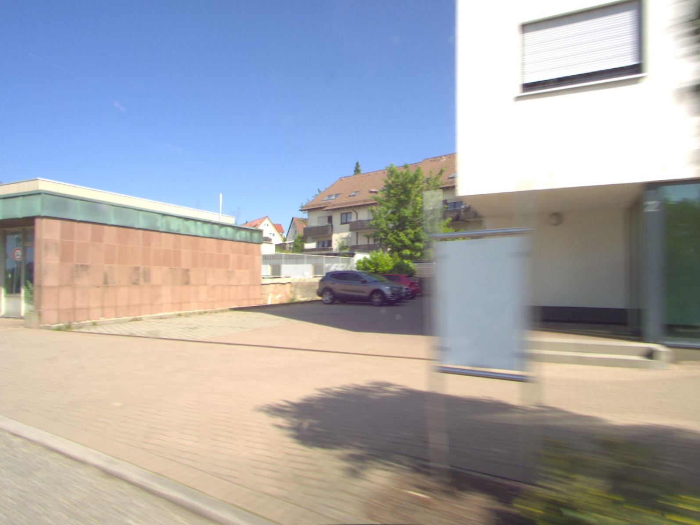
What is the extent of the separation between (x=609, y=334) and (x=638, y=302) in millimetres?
1833

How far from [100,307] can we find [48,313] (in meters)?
1.40

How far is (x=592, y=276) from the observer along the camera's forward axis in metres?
9.32

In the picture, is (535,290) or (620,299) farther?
(620,299)

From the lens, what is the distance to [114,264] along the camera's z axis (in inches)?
530

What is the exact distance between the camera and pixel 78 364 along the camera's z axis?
23.4 ft

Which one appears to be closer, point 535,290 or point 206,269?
point 535,290

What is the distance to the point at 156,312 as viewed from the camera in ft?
48.3

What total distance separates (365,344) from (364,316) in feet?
19.7

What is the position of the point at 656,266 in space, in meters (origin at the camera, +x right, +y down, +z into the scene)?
(4.79, 0.06, 6.52)

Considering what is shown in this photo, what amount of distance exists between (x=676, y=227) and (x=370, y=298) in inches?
470

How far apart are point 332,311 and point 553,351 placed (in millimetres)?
11096

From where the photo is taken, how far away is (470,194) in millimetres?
7811

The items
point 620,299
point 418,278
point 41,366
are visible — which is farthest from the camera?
point 418,278

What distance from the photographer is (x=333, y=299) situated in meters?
20.7

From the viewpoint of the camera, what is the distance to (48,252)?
38.8 feet

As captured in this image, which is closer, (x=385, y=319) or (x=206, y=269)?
(x=385, y=319)

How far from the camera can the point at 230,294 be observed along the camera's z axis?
17.9 meters

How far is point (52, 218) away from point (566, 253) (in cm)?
1316

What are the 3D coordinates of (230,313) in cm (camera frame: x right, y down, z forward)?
(-439, 180, 1603)

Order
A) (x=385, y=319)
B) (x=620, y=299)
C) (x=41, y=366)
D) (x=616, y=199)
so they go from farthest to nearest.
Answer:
(x=385, y=319), (x=620, y=299), (x=616, y=199), (x=41, y=366)

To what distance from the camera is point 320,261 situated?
1169 inches

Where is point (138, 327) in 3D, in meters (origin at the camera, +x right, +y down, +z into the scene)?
(-5.67, 1.68, 11.80)
